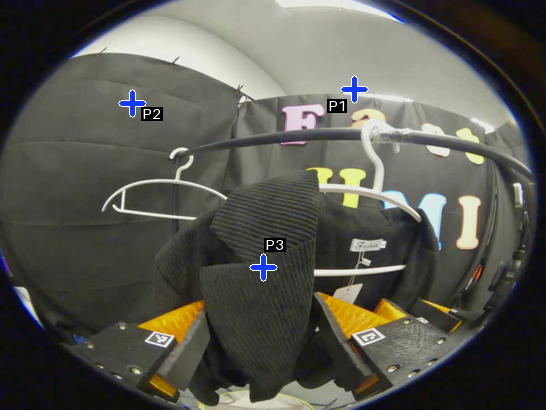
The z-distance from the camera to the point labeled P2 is 569 mm.
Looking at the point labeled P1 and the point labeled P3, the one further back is the point labeled P1.
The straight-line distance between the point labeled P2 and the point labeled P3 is 1058 mm.
